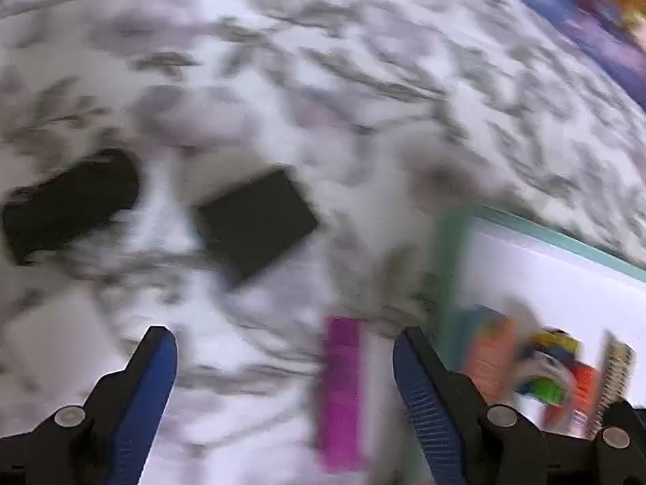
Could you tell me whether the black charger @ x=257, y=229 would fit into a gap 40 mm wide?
no
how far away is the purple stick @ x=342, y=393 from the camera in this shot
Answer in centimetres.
18.9 cm
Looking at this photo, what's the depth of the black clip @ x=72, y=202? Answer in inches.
6.6 in
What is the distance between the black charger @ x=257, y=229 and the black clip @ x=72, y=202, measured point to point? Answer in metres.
0.083 m
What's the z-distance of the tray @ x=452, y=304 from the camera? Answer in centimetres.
19.3 cm
